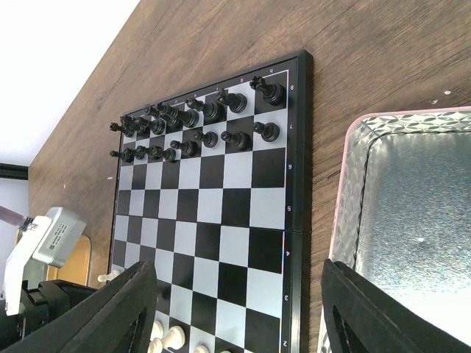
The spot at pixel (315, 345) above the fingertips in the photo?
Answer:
no
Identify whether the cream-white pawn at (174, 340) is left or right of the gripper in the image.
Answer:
left
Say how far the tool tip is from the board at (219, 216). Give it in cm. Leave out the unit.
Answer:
16.4
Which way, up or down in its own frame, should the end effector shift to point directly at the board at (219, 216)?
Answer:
down
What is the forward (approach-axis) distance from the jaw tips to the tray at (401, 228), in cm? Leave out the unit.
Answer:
7.6
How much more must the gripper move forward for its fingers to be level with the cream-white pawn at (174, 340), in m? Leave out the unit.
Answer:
0.102
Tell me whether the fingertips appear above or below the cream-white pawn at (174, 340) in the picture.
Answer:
above
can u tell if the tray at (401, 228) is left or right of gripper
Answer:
right
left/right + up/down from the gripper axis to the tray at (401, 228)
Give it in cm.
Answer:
10.1 right / 3.3 down
